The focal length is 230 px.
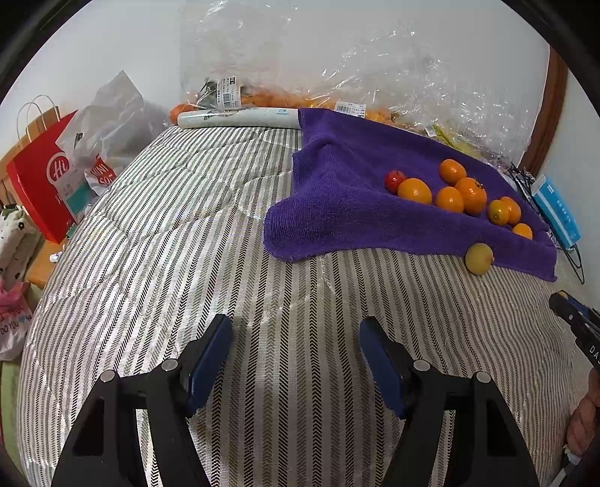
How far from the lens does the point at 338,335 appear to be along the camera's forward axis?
122 millimetres

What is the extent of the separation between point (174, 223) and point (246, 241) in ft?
0.219

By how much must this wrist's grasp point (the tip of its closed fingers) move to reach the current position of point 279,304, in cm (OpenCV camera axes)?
(-0.9, -0.9, 0.2)

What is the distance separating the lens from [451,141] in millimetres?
303

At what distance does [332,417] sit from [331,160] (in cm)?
17.8

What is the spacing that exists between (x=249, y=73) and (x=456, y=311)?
1.392 ft

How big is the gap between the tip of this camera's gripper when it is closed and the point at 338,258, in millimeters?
54

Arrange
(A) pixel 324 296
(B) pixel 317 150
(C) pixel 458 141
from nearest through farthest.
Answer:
(A) pixel 324 296, (B) pixel 317 150, (C) pixel 458 141

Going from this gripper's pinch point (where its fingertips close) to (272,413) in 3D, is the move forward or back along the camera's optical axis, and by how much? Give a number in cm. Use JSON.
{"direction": "back", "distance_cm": 3.8}

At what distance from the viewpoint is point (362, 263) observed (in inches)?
6.18

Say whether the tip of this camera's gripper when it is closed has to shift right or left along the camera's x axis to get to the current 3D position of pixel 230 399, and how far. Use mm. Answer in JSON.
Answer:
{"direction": "left", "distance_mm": 32}

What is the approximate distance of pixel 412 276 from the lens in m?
0.154

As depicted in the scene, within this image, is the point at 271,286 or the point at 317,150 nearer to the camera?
the point at 271,286

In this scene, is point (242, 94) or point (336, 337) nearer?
point (336, 337)

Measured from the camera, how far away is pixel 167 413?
0.049 metres

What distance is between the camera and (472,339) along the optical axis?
122mm

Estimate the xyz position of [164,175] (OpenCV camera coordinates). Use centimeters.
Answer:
(-14.7, -9.5, 21.5)

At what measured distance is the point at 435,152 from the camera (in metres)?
0.282

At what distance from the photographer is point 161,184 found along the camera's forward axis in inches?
7.99

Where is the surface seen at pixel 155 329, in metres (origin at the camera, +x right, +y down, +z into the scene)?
(-0.082, 0.040, 0.113)

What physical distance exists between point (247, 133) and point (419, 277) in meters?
0.291

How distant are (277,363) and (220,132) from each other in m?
0.319

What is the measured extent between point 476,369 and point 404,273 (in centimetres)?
9.1

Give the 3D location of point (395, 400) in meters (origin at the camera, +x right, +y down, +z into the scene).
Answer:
(0.035, 0.049, 0.064)

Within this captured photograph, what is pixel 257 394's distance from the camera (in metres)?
0.098

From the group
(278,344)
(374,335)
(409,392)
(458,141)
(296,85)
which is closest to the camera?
(409,392)

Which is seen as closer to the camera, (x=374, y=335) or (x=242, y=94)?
(x=374, y=335)
